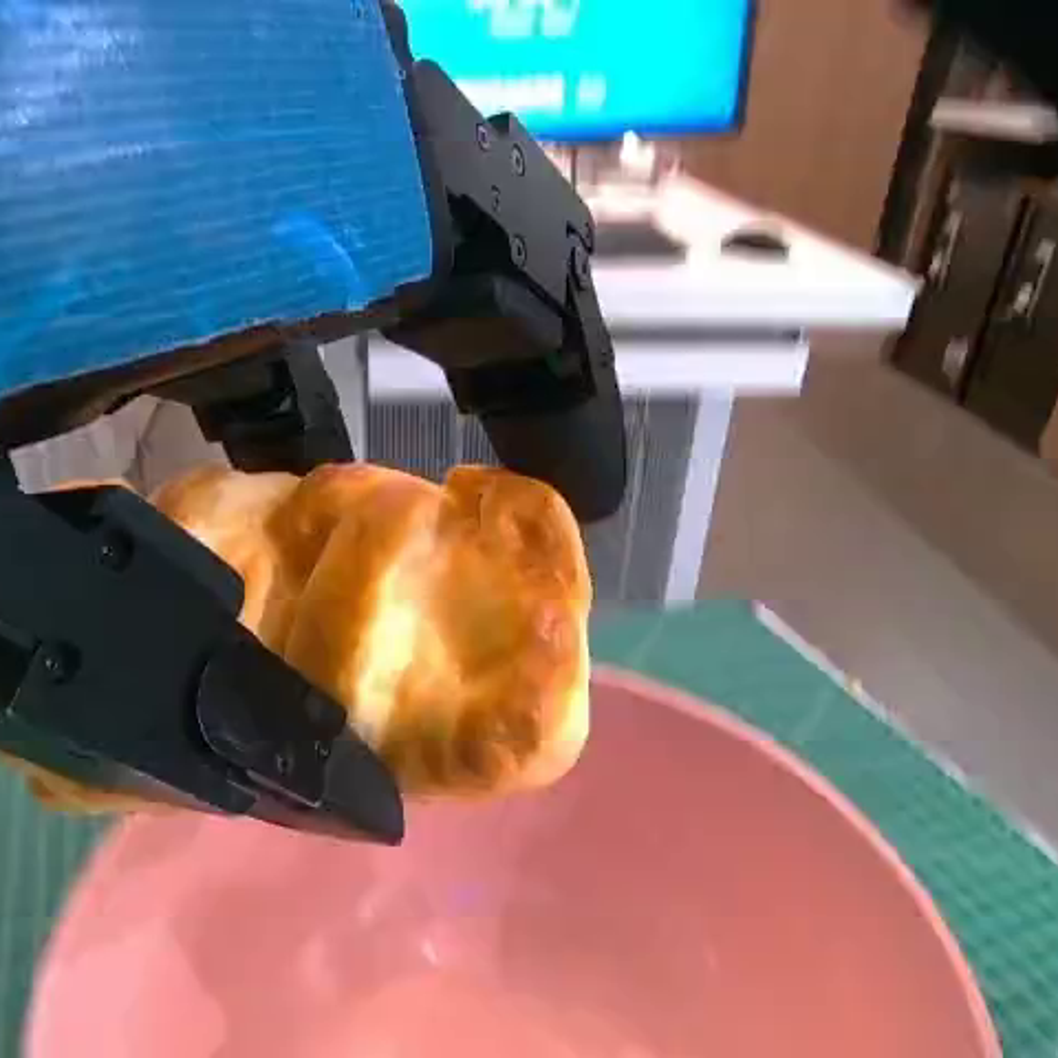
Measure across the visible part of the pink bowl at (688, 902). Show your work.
Physical size ≈ 19.1 cm
Edges: (89, 865), (902, 865)
Size in the image = 902 - 89 = 813 px
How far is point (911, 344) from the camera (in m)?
3.108
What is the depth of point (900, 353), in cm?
316.4
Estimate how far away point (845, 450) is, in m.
2.645
